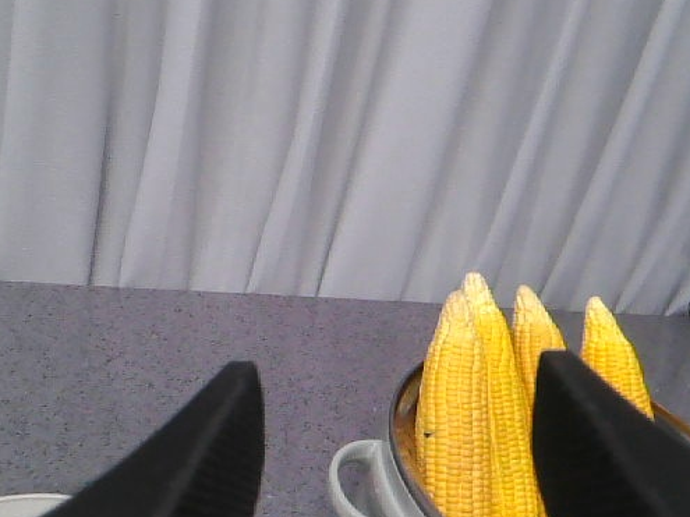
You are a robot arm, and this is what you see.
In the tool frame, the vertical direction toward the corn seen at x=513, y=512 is down.
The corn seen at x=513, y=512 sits 353 mm from the gripper's fingertips.
